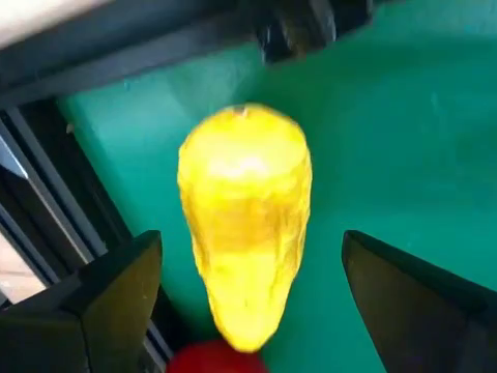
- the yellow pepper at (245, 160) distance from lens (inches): 3
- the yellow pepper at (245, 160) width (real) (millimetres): 34
